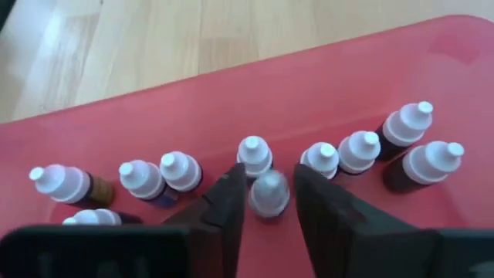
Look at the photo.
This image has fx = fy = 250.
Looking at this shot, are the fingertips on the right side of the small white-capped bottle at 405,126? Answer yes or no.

No.

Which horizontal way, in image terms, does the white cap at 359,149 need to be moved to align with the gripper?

left

